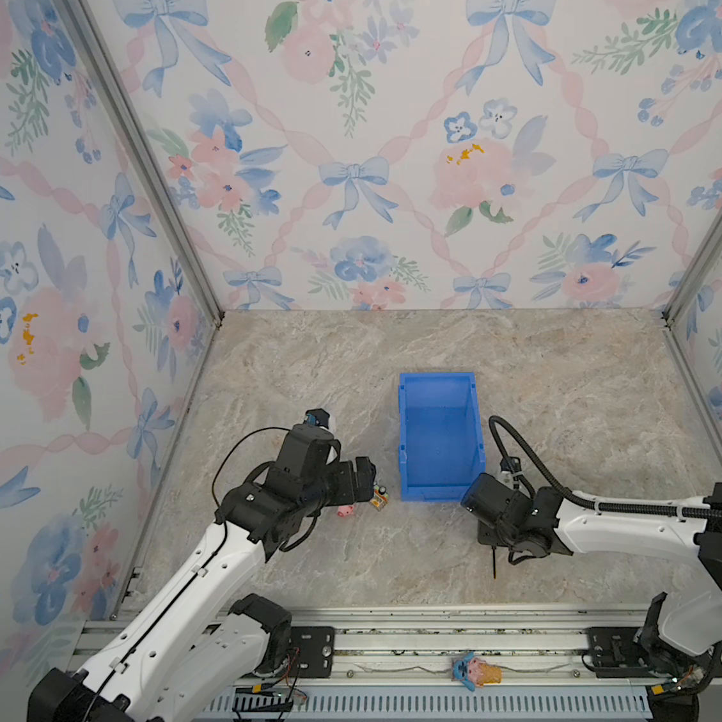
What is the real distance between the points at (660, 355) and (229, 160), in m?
1.045
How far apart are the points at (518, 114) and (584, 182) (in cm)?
20.4
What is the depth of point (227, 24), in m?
0.772
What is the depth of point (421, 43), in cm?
80.2
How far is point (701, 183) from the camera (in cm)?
98.8
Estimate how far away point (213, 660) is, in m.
0.563
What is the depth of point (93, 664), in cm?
41.8
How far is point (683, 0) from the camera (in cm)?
75.0
